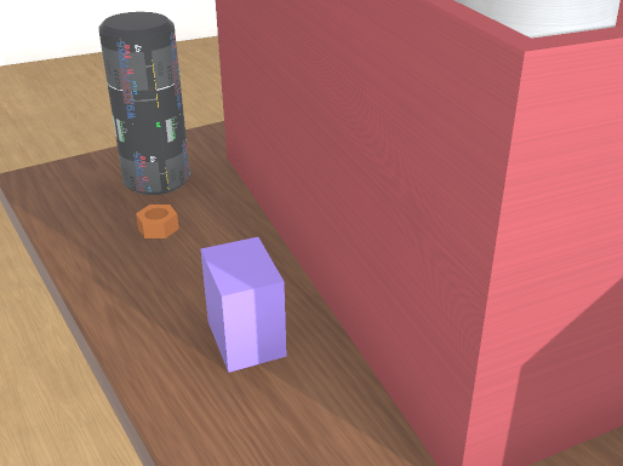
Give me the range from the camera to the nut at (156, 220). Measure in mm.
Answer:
530
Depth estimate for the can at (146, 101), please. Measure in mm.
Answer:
540
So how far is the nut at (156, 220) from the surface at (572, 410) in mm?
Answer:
314
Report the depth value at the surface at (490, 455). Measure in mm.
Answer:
341
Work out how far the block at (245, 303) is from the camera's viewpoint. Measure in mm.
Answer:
397
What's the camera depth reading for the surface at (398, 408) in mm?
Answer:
393
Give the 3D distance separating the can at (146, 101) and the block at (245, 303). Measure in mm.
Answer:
214
